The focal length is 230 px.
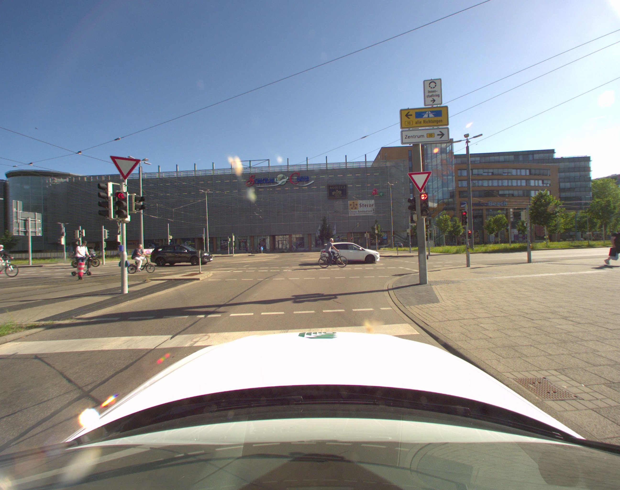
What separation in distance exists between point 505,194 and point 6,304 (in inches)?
3523

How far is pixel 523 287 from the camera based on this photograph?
665 centimetres

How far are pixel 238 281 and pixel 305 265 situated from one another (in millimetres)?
7153

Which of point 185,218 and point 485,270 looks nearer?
point 485,270

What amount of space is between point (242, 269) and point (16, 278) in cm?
1186

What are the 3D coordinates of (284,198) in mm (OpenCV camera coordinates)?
(-8302, -12104, 63505)

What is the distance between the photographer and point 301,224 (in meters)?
63.2

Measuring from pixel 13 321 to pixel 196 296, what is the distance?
3.38 m

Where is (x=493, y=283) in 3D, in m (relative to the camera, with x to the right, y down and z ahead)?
(5.70, 1.26, 7.39)

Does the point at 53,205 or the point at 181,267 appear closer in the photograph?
the point at 181,267

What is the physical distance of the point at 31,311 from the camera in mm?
5347

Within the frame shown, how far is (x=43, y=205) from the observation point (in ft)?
221

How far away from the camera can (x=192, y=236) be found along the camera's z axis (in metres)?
64.9

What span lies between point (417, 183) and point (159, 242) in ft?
245

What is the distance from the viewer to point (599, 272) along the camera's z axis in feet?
28.3

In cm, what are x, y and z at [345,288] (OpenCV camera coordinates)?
(108, 153, 804)

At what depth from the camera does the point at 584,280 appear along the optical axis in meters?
7.18

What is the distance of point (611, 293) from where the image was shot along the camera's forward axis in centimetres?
539

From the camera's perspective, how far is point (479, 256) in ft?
65.2

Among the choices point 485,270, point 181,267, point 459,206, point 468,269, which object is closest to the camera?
point 485,270

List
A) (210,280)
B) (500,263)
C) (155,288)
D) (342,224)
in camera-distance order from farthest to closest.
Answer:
(342,224) → (500,263) → (210,280) → (155,288)

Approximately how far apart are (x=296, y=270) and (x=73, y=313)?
29.8 feet

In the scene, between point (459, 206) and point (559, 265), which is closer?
point (559, 265)
